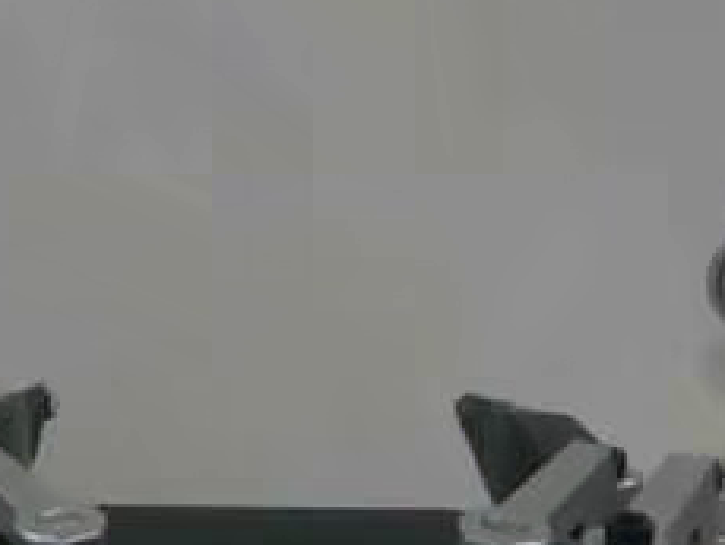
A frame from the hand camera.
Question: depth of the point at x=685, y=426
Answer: The camera is 0.391 m from the point at x=685, y=426.

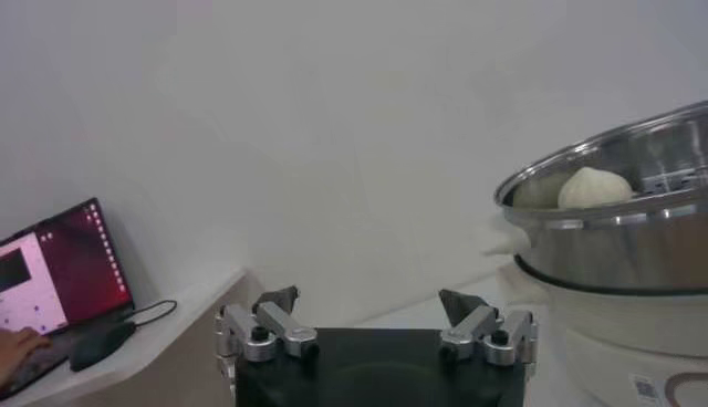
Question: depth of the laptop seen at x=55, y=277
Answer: The camera is 0.776 m from the laptop seen at x=55, y=277.

